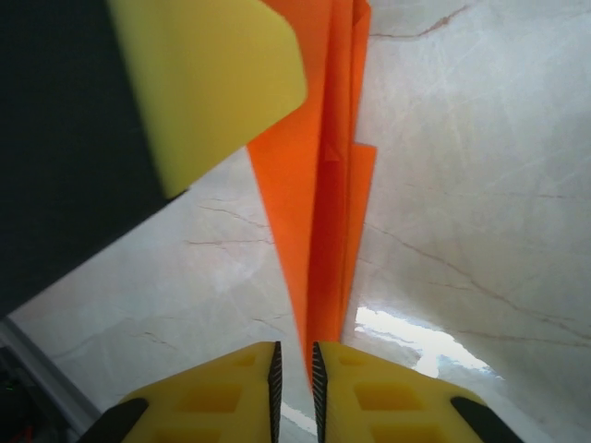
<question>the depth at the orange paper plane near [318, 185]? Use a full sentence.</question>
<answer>From the look of it, the orange paper plane near [318, 185] is 4.6 inches from the camera.</answer>
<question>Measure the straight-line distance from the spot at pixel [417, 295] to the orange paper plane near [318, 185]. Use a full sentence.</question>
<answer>The estimated distance from the orange paper plane near [318, 185] to the spot at pixel [417, 295] is 1.8 inches.</answer>
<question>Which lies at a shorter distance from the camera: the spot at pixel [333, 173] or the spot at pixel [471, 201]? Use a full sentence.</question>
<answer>Looking at the spot at pixel [333, 173] and the spot at pixel [471, 201], what sits nearer the lens is the spot at pixel [471, 201].</answer>
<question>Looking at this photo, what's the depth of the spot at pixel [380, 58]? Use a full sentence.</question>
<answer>The spot at pixel [380, 58] lies at roughly 4.1 inches from the camera.</answer>
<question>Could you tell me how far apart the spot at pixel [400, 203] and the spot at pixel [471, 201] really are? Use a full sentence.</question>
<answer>As the crow flies, the spot at pixel [400, 203] to the spot at pixel [471, 201] is 0.8 inches.</answer>
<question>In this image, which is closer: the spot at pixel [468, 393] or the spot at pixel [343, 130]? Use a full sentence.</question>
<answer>Comparing the spot at pixel [468, 393] with the spot at pixel [343, 130], the nearer to the camera is the spot at pixel [468, 393].</answer>
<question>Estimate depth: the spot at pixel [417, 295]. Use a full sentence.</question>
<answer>Seen from the camera, the spot at pixel [417, 295] lies at a depth of 4.2 inches.</answer>
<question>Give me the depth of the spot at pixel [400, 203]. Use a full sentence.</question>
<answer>Seen from the camera, the spot at pixel [400, 203] lies at a depth of 4.2 inches.</answer>
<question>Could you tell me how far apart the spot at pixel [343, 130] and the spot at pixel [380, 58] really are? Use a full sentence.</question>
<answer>The real-world distance between the spot at pixel [343, 130] and the spot at pixel [380, 58] is approximately 0.9 inches.</answer>
